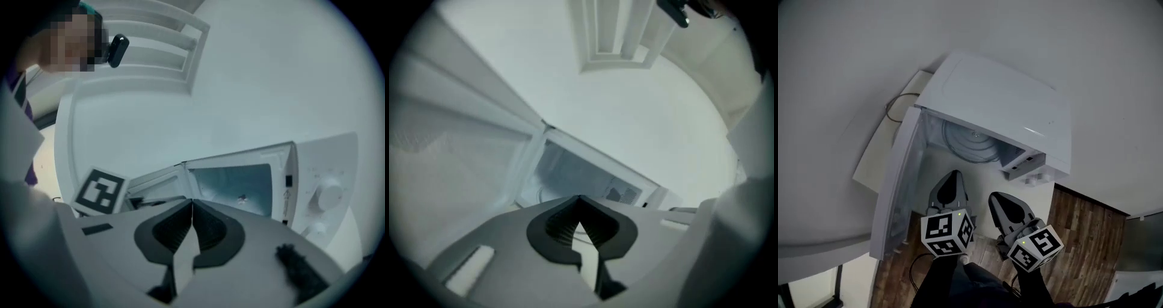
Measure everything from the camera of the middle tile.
Compute the depth of the open microwave @ (591, 181) in camera coordinates.
447 millimetres
What's nearer the camera in this picture, point (525, 187) or point (573, 82)?
point (525, 187)
camera to point (642, 101) distance pls
541 millimetres
I'd like the distance from the camera to point (620, 92).
562 millimetres
Range to point (581, 95)?
585 millimetres
